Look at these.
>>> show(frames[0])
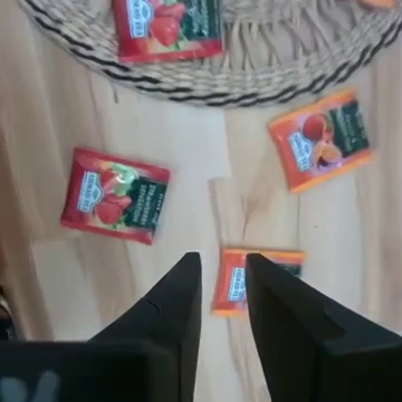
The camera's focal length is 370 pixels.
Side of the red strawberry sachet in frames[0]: left.
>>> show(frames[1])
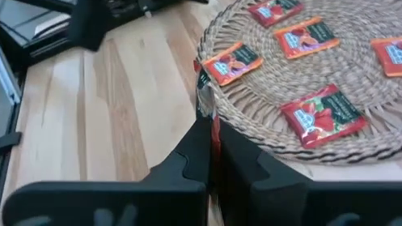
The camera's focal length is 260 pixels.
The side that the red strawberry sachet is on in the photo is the right.
